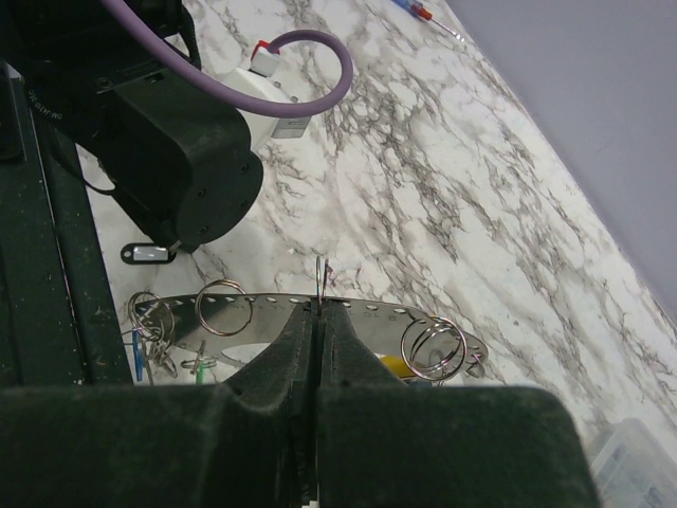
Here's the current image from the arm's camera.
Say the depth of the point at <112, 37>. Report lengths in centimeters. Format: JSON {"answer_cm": 19.1}
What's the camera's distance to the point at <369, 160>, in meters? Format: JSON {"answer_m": 0.552}
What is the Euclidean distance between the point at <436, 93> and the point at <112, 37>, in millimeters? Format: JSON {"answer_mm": 575}
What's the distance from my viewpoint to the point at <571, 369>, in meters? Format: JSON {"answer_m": 0.505}
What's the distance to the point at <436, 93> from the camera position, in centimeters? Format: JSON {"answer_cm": 67.6}
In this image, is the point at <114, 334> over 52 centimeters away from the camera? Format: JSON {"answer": false}
